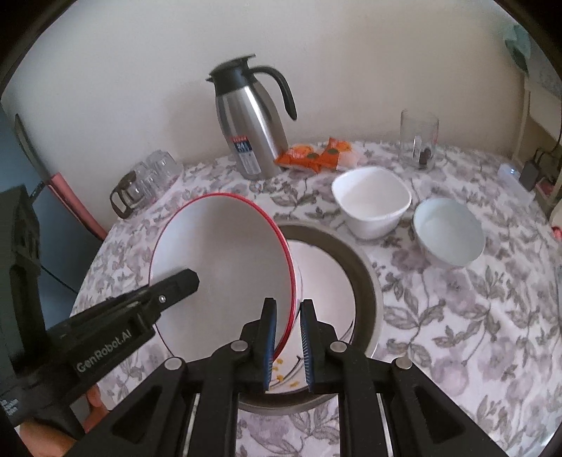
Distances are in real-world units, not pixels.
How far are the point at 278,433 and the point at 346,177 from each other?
0.367 metres

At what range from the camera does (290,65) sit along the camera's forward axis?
37.1cm

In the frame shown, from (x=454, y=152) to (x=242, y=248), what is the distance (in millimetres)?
554

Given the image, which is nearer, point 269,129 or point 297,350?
point 297,350

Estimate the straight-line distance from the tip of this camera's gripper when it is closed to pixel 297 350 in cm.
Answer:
11.2

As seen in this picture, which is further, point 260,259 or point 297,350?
point 297,350

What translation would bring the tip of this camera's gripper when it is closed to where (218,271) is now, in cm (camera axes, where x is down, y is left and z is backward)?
(-1.7, 5.5, -3.8)

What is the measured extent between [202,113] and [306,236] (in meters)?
0.518

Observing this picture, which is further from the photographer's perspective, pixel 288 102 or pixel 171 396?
pixel 288 102

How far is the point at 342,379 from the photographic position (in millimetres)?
62

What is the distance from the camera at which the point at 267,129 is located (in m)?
0.383

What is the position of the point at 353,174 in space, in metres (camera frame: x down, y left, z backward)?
(-0.115, -0.108, -0.315)

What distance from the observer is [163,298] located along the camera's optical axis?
0.122m

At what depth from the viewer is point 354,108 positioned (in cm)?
43.3

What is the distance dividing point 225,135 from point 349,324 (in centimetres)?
41.6

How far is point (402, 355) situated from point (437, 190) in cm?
30.3

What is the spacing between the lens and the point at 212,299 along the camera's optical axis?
163mm

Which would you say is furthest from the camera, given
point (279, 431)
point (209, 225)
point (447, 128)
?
point (447, 128)

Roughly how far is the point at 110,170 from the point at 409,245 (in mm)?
1154

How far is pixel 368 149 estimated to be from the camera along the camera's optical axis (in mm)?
441

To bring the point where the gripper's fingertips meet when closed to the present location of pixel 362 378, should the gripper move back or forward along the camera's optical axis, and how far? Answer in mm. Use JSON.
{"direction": "back", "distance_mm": 71}

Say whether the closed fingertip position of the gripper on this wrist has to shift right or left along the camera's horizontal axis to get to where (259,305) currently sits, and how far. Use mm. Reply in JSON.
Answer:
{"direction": "left", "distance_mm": 19}

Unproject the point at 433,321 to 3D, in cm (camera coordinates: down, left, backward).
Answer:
(9.2, -18.6, -21.3)

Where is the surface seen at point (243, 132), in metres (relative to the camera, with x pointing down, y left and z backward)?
(-0.225, 0.081, -0.375)

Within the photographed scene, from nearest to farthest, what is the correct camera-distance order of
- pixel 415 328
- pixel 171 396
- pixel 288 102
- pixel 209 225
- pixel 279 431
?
pixel 171 396, pixel 209 225, pixel 279 431, pixel 415 328, pixel 288 102

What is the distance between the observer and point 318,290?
0.758 ft

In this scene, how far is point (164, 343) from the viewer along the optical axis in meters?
0.122
